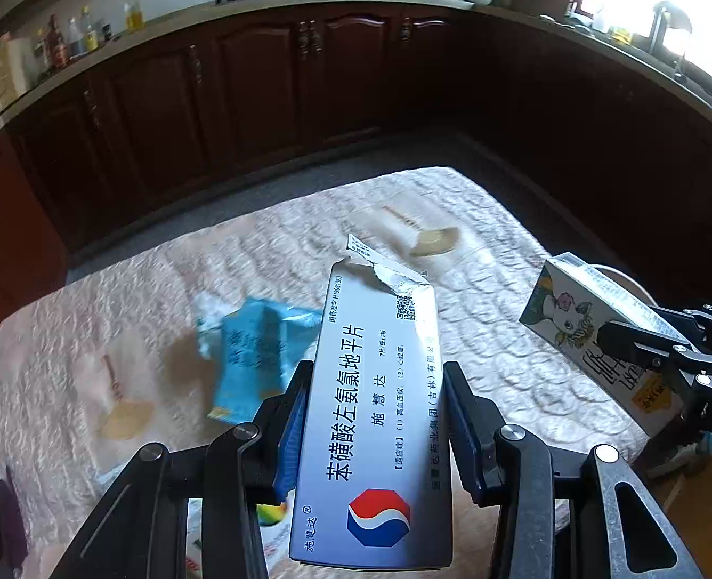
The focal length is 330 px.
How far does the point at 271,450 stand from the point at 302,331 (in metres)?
0.190

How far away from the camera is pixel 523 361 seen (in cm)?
27.5

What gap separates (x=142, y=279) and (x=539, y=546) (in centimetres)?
42.8

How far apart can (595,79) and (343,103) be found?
104.0cm

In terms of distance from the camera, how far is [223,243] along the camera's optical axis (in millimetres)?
377

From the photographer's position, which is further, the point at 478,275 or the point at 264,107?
the point at 264,107

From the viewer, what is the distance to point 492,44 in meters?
1.113

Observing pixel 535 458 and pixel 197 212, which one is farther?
pixel 197 212

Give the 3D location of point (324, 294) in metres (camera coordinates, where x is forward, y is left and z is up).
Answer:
(0.330, 0.032, -0.005)

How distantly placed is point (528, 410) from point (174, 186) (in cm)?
135.9

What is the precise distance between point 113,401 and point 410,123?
5.411ft

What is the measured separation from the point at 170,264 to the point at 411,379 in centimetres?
35.8

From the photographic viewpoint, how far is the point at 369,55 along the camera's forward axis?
44.08 inches

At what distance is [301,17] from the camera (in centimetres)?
88.4

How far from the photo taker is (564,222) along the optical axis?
122.8 centimetres

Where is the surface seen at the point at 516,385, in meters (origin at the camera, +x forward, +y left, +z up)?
(0.260, -0.142, -0.085)

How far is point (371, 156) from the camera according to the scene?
1.499 metres

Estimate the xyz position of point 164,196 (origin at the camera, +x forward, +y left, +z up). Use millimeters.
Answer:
(1143, 782, 375)

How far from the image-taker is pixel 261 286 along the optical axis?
33.8 centimetres

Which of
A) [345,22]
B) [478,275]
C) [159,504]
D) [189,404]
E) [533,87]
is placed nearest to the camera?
[159,504]

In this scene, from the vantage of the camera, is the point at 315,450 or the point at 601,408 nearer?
the point at 315,450

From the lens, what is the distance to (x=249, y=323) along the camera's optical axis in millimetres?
264

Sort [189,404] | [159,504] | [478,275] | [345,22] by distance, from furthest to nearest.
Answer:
[345,22], [478,275], [189,404], [159,504]
